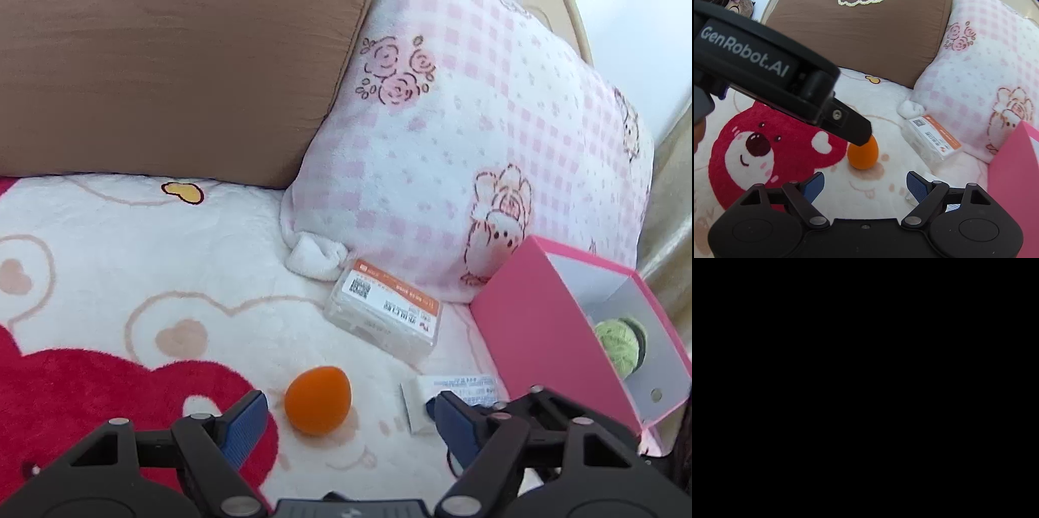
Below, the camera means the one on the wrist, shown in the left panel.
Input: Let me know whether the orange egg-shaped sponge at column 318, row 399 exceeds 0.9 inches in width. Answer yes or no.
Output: yes
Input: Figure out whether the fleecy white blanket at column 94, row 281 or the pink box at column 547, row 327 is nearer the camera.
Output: Measured from the camera, the closer of the pink box at column 547, row 327 and the fleecy white blanket at column 94, row 281 is the fleecy white blanket.
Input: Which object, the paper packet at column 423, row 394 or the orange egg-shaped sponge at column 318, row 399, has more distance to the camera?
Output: Of the paper packet at column 423, row 394 and the orange egg-shaped sponge at column 318, row 399, the one farther from the camera is the paper packet.
